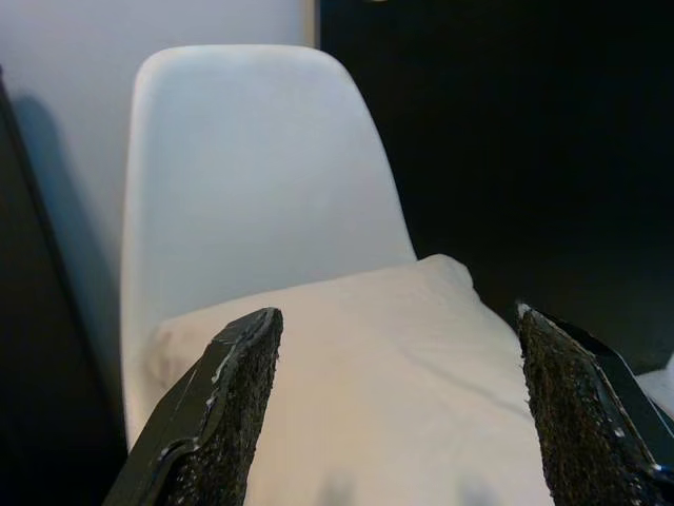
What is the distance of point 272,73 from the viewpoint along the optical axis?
496 mm

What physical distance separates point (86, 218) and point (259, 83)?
0.326 m

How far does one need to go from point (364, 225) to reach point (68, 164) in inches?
15.76

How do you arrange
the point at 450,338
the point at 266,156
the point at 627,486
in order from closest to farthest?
1. the point at 627,486
2. the point at 450,338
3. the point at 266,156

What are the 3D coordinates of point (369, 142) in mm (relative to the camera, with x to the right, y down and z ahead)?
(34, -142, 553)

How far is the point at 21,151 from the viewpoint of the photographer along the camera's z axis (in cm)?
53.0

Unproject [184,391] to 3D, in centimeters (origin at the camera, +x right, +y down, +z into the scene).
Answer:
(-2.9, 2.5, 7.9)

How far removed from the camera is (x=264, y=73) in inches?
19.39

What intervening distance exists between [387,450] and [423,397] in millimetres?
53

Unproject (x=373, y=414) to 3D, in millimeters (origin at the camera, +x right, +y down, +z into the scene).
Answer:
(23, 119, 320)

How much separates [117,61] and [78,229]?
23.9 centimetres

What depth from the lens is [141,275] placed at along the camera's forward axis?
435mm

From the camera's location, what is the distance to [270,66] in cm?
49.5

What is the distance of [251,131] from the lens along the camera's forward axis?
490mm

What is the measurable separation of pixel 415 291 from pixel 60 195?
491mm

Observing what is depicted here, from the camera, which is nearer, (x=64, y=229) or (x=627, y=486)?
(x=627, y=486)

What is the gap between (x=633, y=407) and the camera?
2.86 inches

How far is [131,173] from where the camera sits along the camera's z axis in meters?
0.421

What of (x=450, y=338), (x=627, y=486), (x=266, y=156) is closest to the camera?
(x=627, y=486)

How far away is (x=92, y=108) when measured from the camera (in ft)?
1.791

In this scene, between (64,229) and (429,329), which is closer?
(429,329)

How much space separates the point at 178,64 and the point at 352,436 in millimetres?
395
